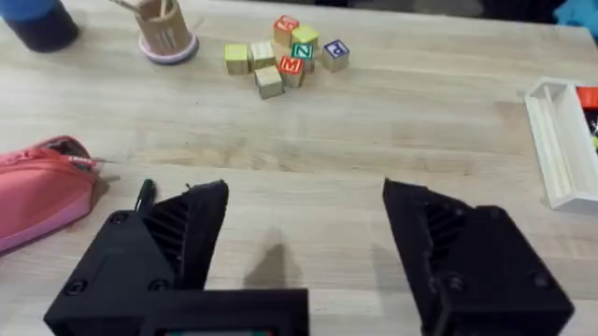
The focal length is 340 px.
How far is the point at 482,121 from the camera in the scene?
485mm

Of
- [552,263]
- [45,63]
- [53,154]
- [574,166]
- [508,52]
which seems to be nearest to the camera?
[53,154]

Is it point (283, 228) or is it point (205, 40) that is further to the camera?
point (205, 40)

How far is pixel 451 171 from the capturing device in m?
0.444

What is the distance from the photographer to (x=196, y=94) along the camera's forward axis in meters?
0.473

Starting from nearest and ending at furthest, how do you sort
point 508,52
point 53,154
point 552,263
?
point 53,154, point 552,263, point 508,52

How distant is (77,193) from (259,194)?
19.4 centimetres

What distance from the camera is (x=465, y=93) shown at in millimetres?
508

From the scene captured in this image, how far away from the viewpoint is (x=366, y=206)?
1.356 ft

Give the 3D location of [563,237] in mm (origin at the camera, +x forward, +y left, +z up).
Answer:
(413, -316, -90)

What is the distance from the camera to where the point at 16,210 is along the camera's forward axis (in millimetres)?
327

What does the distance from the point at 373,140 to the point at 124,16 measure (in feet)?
1.415

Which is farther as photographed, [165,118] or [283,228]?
[165,118]

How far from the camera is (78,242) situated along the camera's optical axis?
0.372 m

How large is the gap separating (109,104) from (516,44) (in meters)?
0.633

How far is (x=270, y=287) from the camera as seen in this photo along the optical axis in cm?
36.5

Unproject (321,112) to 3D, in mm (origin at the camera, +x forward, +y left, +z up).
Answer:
(474, -26, 71)

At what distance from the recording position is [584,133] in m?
0.424

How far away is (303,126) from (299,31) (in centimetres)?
15.1

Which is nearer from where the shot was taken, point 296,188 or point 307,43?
point 296,188

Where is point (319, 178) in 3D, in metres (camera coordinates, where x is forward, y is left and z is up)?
(0.426, -0.020, -0.019)

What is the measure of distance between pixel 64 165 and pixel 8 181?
1.75 inches

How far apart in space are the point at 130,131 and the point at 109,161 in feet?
0.156
